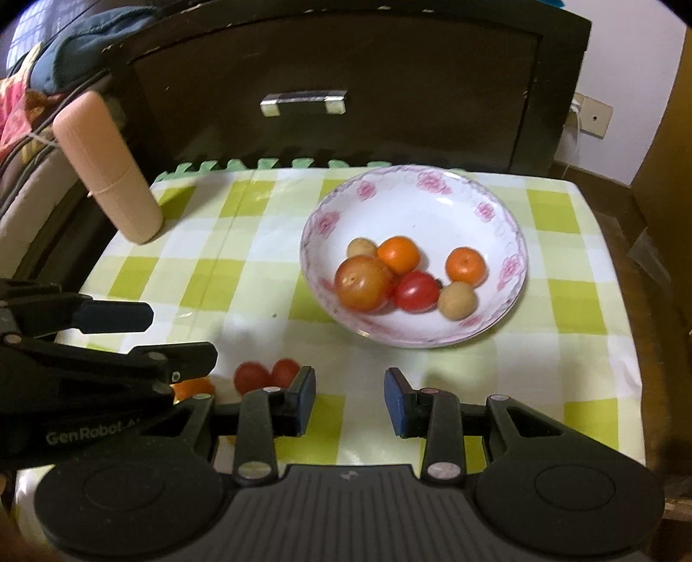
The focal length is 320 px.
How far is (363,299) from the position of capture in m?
0.219

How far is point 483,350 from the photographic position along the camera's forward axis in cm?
22.8

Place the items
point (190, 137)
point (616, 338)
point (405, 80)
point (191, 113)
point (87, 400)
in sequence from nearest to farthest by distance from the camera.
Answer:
point (87, 400)
point (616, 338)
point (405, 80)
point (191, 113)
point (190, 137)

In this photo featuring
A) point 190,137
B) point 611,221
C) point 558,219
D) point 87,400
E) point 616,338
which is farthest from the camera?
point 611,221

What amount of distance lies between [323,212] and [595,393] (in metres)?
0.277

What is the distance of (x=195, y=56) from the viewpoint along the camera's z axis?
24.9 cm

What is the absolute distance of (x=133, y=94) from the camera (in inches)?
11.42

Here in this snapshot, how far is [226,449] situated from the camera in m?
0.197

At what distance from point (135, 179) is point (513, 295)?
365 millimetres

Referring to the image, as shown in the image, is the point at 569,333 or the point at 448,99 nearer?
the point at 569,333

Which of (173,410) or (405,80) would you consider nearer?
(173,410)

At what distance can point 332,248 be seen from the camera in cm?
27.3

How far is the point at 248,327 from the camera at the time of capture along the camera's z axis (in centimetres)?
25.9

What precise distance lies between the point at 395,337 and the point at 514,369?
98mm

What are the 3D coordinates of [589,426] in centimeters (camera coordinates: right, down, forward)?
(18.6, 9.7, 18.2)

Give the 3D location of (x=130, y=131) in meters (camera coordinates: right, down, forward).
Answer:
(-0.318, -0.248, 0.346)

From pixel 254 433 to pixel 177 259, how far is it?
0.291 m

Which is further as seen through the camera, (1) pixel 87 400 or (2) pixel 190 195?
(2) pixel 190 195

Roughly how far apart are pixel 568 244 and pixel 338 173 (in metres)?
0.255

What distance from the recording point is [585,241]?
0.258m

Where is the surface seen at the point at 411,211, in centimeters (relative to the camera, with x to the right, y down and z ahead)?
(6.0, -8.3, 29.2)

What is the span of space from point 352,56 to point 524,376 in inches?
12.45

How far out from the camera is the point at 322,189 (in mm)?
330
